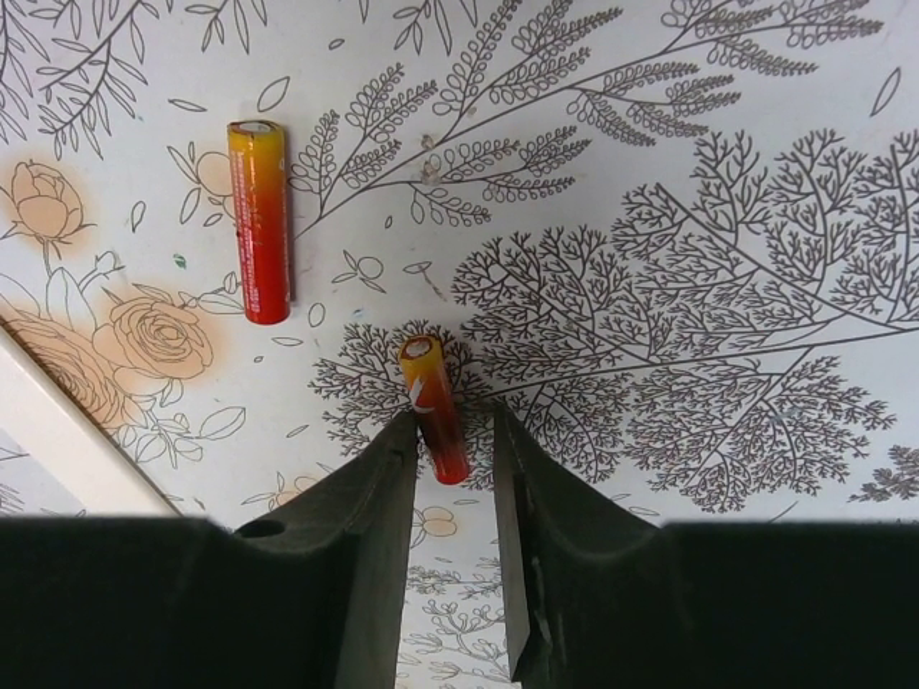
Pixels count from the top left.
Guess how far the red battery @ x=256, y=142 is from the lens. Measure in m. About 0.104 m.
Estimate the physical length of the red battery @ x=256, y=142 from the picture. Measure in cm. About 4.3 cm.
